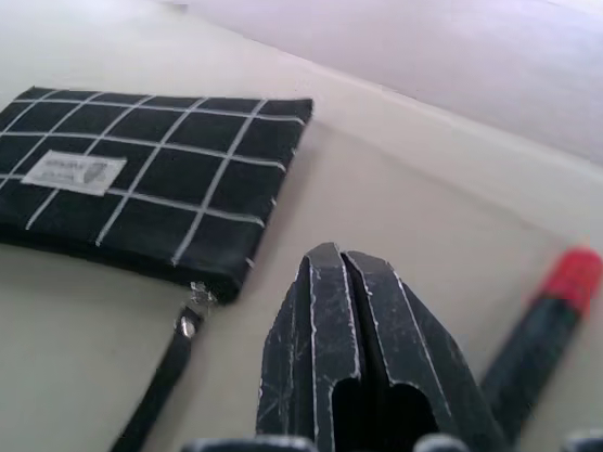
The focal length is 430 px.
[INFO] the surface at (x=69, y=98) z distance from camera (cm): 26.4
[INFO] the surface at (x=151, y=266) distance from viewpoint (cm): 17.4
[INFO] farther one between the surface at (x=159, y=239) and the surface at (x=306, y=349): surface at (x=159, y=239)
[INFO] the surface at (x=389, y=347)–the surface at (x=151, y=266) distance (cm): 13.5
